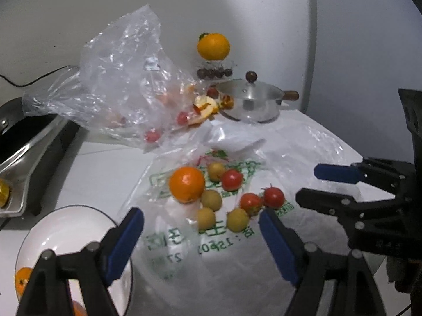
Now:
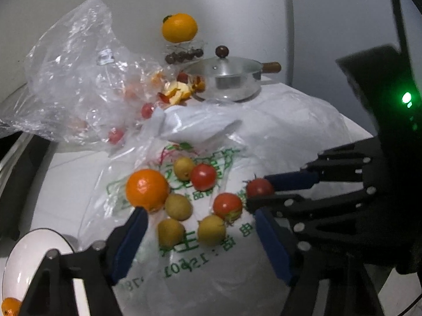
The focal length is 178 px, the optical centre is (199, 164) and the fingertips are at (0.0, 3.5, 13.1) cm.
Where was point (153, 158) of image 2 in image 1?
[193, 159]
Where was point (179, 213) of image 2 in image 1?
[214, 205]
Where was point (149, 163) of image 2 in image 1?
[190, 163]
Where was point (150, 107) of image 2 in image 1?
[186, 116]
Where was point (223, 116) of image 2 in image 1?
[252, 134]
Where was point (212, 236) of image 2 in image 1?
[237, 225]
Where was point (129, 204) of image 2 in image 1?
[170, 194]
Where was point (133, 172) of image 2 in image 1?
[179, 168]
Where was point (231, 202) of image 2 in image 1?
[254, 200]
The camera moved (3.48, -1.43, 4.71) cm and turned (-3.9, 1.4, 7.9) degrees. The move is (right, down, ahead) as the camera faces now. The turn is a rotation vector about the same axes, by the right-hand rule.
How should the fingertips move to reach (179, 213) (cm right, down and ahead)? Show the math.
Same point in image 1: (214, 205)
Lens distortion: small
Without the rotation = (214, 205) rotated by (3.9, -1.4, -7.9) degrees = (214, 190)
Disparity in x = 214 - 179 = 35 px
Pixels from centre = 214 - 199 = 15 px
Depth = (focal length * move right - pixels from centre * move ahead) / disparity = (178 * 3.48 - 15 * 4.71) / 35 = (619.44 - 70.65) / 35 = 548.79 / 35 = 15.7 cm
Right of the camera ~ -1.9 cm
Down from the camera ~ 4.5 cm
Offset = (right, down, depth) - fingertips = (-1.9, 4.5, 15.7) - (0.0, 3.5, 13.1) = (-1.9, 1.0, 2.6) cm
Would closing now pinch that exact spot? no
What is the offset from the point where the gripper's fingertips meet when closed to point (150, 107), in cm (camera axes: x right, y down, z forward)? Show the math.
Same point in image 1: (186, 116)
Lens distortion: too large to triangulate
Depth by eye ~ 29.2 cm
Right of the camera ~ -8.6 cm
Down from the camera ~ -9.9 cm
Offset = (right, down, depth) - fingertips = (-8.6, -9.9, 29.2) - (0.0, 3.5, 13.1) = (-8.6, -13.4, 16.1) cm
Would closing now pinch that exact spot? no
